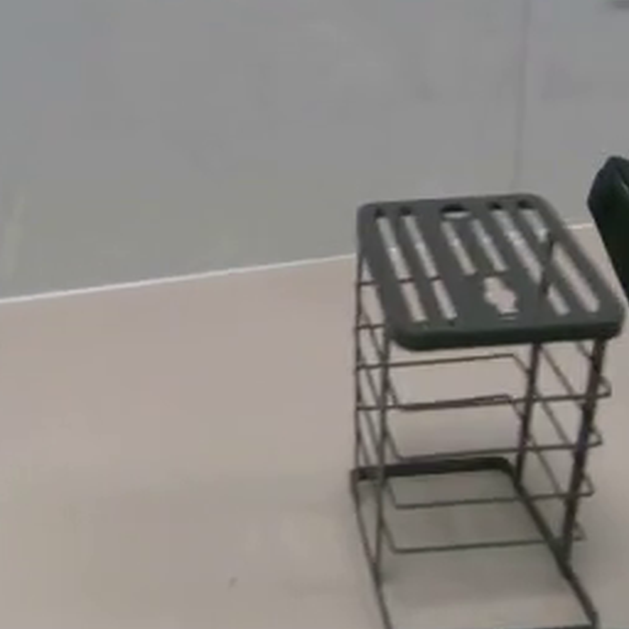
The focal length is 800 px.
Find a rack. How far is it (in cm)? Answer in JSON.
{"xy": [487, 310], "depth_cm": 39.3}
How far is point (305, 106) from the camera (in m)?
0.869
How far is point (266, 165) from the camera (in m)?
0.885
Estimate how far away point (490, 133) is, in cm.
92.5
